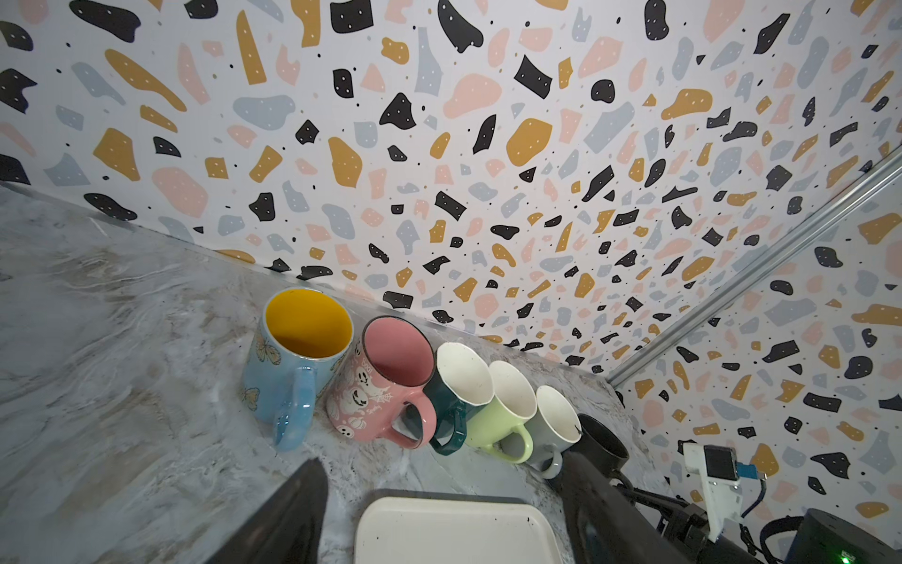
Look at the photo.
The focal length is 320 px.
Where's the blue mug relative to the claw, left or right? Left.
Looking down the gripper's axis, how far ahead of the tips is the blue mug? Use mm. Around 160 mm.
